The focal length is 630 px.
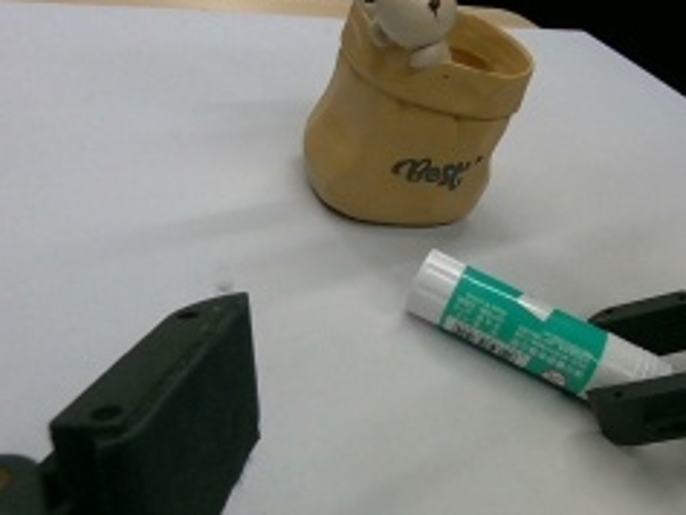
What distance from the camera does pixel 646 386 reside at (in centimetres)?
19.0

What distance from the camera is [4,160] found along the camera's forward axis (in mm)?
254

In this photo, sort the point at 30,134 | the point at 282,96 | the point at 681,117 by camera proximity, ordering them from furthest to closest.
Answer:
1. the point at 681,117
2. the point at 282,96
3. the point at 30,134

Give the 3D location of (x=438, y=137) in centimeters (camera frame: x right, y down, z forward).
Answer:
(3.8, -4.7, 24.5)

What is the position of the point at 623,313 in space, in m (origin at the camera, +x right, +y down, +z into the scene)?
(0.105, 0.021, 0.223)

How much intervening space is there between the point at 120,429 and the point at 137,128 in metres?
0.246

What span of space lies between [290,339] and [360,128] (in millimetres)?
89

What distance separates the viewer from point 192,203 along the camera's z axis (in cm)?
26.0

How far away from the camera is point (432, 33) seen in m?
0.216

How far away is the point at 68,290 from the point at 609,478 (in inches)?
7.29

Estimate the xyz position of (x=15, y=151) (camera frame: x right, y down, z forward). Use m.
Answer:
(-0.122, -0.040, 0.260)

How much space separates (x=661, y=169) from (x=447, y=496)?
0.321 m

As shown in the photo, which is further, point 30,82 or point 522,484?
point 30,82

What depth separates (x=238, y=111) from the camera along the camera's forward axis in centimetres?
32.4

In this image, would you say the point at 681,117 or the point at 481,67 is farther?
the point at 681,117

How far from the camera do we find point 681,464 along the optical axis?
206 millimetres

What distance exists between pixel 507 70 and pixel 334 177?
0.089m

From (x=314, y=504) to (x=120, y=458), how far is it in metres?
0.115

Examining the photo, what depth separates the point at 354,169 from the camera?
25.6 centimetres

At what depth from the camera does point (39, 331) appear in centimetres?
19.7

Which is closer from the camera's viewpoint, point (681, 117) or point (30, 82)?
point (30, 82)

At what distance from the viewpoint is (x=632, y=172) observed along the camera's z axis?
38.8 centimetres

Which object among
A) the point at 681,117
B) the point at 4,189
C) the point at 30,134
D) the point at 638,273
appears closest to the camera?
the point at 4,189
